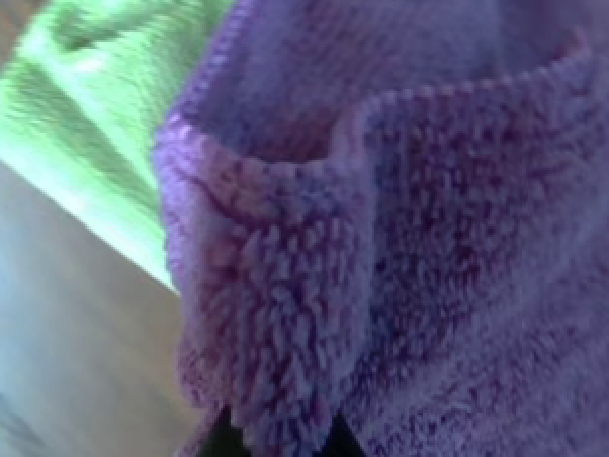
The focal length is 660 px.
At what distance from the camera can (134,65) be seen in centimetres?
14.5

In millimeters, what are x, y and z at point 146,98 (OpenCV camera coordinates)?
(-36, -30, 147)

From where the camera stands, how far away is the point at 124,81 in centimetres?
14.7

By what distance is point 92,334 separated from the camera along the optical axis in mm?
181

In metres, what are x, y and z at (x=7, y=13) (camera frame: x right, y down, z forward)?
(-0.076, -0.055, 0.160)

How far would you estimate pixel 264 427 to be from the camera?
0.253 ft

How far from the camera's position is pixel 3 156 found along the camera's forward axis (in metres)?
0.149

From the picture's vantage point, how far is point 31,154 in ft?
0.487

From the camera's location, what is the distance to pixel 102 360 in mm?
183

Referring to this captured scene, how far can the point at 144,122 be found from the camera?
0.150 m

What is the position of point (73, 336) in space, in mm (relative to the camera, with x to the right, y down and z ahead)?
(-64, 30, 180)

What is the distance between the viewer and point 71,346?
180 millimetres
